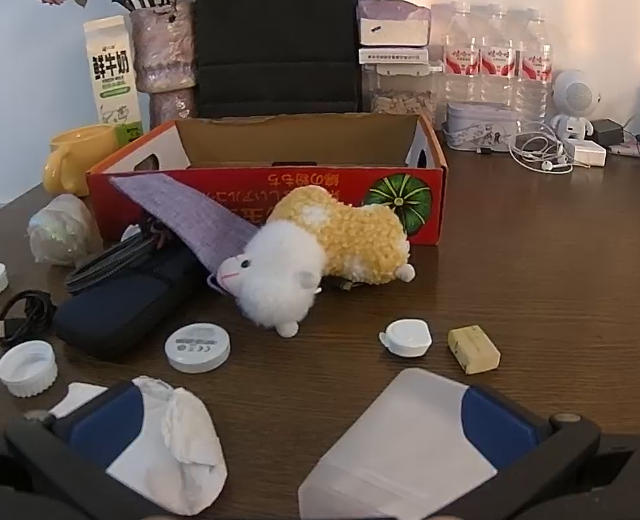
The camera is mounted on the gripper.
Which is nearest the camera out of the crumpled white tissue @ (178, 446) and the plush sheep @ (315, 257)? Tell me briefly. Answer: The crumpled white tissue is closest.
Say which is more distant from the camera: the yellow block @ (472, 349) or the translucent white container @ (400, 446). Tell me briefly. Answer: The yellow block is deeper.
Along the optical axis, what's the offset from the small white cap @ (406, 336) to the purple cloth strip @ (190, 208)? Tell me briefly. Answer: by 6.5 cm
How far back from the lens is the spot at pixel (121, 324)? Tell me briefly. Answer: Roughly 29.4 cm.
